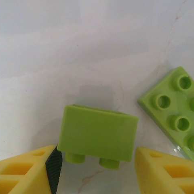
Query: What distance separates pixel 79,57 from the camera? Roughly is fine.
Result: 10 cm
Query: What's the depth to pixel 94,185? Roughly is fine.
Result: 10 cm
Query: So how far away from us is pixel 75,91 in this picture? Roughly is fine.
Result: 10 cm
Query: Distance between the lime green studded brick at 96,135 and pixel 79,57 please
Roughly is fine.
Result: 5 cm
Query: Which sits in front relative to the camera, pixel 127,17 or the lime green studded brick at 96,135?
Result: the lime green studded brick at 96,135
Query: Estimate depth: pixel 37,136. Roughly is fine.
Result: 9 cm
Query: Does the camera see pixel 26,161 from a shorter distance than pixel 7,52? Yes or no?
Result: yes
